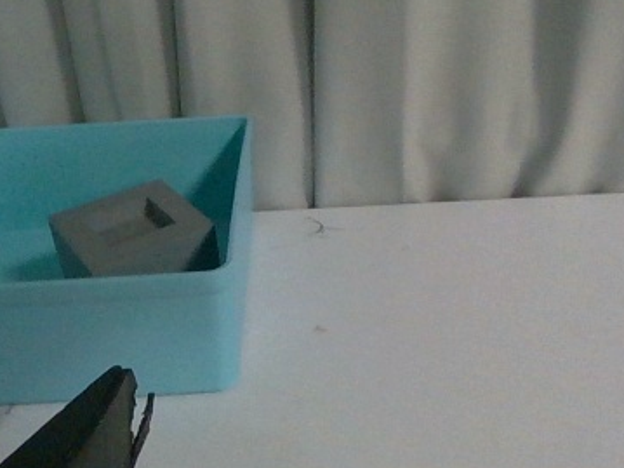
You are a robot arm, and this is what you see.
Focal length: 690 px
The picture puts point [597, 204] at a depth of 64.8 centimetres.
The picture puts point [454, 51] at a depth of 57.6 centimetres.
The picture puts point [449, 110] at a depth of 60.9 centimetres.
